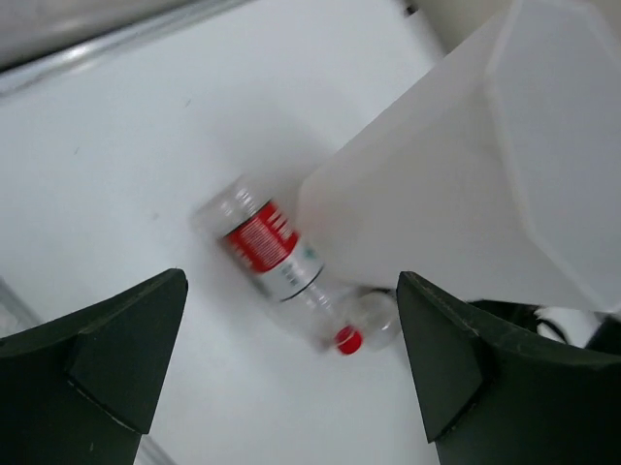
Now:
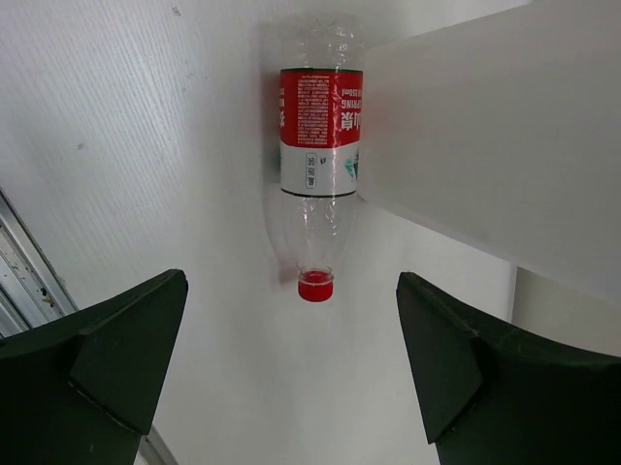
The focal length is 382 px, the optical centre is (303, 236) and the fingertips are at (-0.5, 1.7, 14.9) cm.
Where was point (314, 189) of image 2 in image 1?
[299, 285]
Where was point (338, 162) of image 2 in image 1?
[298, 259]
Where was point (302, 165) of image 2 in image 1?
[281, 277]
